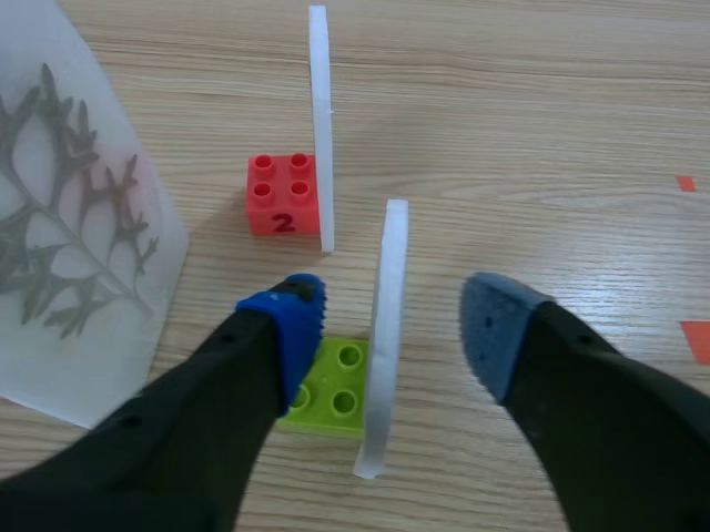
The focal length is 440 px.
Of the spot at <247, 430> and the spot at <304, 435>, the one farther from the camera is the spot at <304, 435>.
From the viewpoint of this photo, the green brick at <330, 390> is 148 millimeters away.
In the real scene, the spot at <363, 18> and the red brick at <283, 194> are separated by 167 millimeters, point to point.
